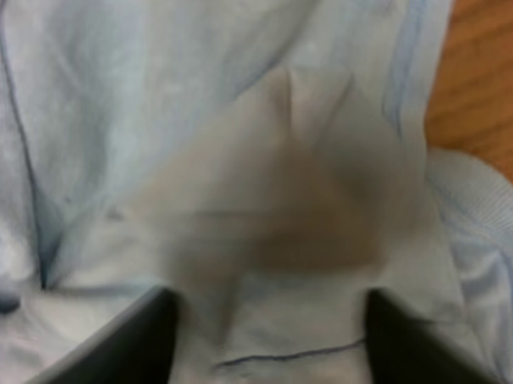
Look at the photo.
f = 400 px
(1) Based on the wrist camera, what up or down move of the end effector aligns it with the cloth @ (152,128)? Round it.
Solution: 3 cm up
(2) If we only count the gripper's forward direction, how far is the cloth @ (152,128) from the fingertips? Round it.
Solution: about 5 cm
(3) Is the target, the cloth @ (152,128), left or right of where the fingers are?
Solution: left
